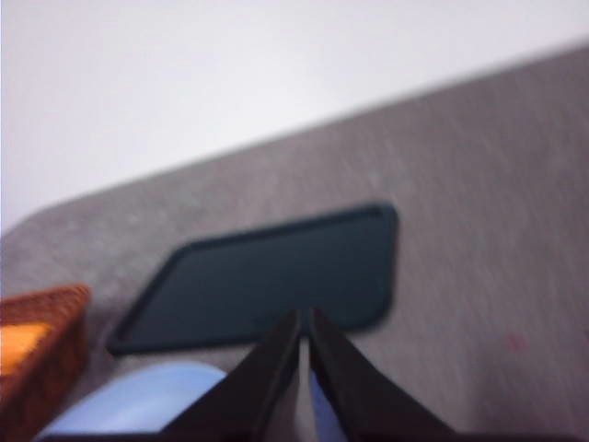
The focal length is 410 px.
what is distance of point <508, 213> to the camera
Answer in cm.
About 34.1 cm.
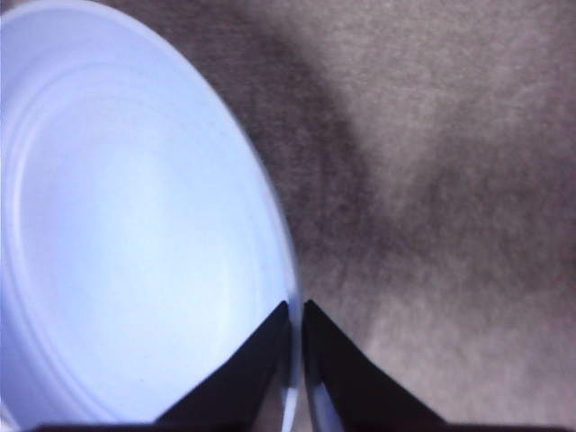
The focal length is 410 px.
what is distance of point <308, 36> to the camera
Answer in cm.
About 13.2 cm.
